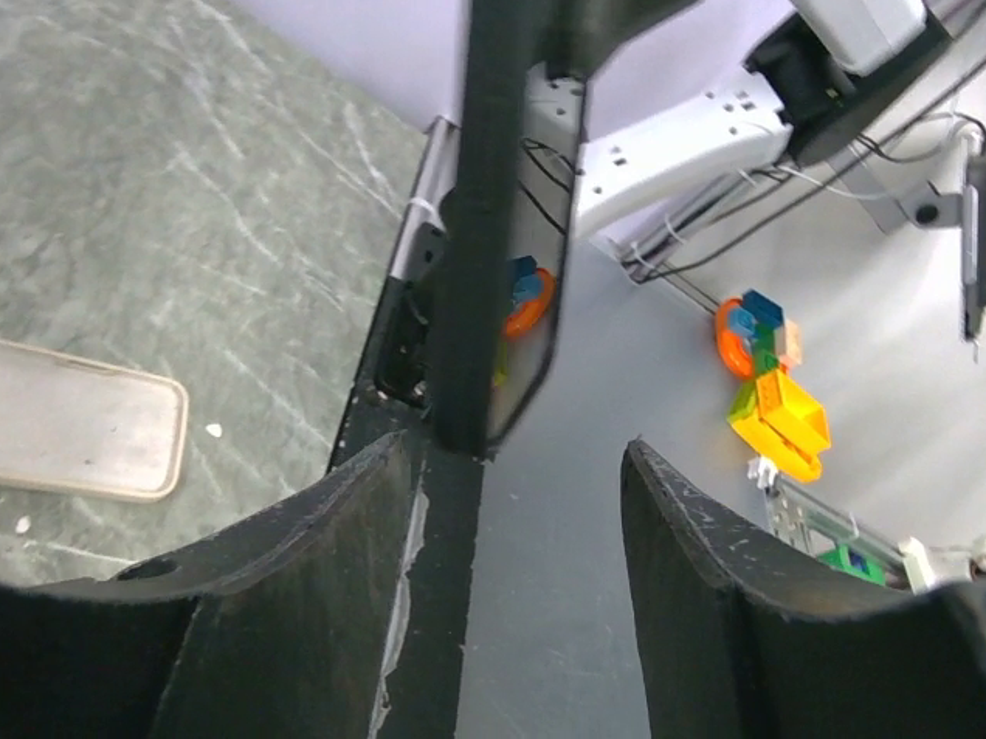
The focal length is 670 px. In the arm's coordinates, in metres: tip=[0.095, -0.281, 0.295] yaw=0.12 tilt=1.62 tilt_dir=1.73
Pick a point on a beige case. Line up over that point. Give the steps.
Beige case: at (11, 414)
Spot straight below the gripper: (171, 723)
Error right in the image ≈ -0.125 m
Error up in the image ≈ 0.122 m
Image right, in the arm's axes = (cos(yaw), sin(yaw)) = (cos(0.12), sin(0.12)) = (0.993, 0.120)
Image up, in the arm's axes = (-sin(yaw), cos(yaw)) = (-0.120, 0.993)
Move = error right * image right + error up * image up = -0.125 * (0.993, 0.120) + 0.122 * (-0.120, 0.993) = (-0.139, 0.106) m
Goal = tip + move = (0.095, -0.281) + (-0.139, 0.106) = (-0.044, -0.175) m
Length of the move = sqrt((-0.139)^2 + 0.106^2) = 0.175 m
Lined up to begin with (within 0.02 m)? 0.175 >= 0.02, so no
